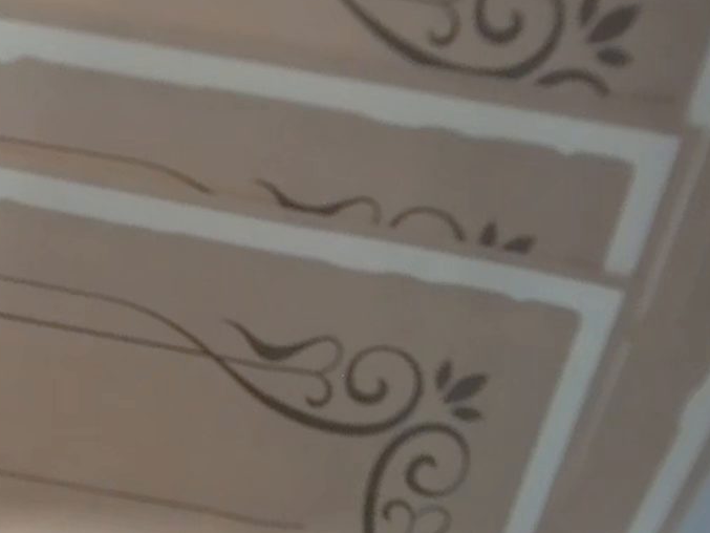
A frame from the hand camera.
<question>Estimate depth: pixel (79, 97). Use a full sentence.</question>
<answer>The range from the camera to pixel (79, 97) is 7.0cm.</answer>
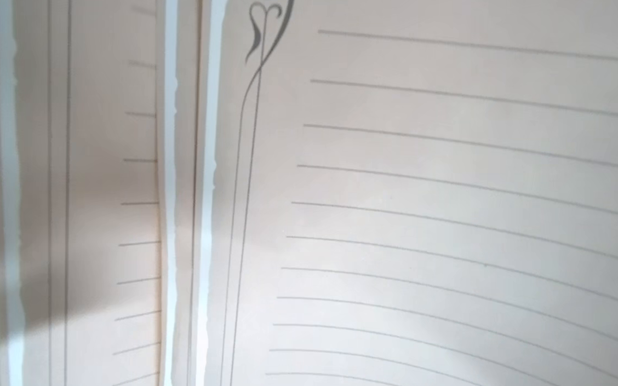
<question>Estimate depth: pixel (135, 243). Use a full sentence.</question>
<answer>The range from the camera to pixel (135, 243) is 10.1cm.</answer>
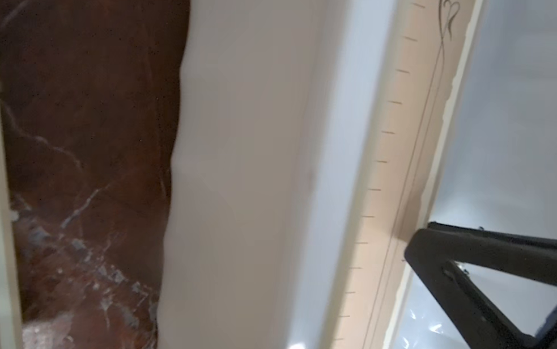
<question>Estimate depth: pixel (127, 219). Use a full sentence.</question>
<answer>The range from the camera to pixel (127, 219) is 10.7cm.</answer>
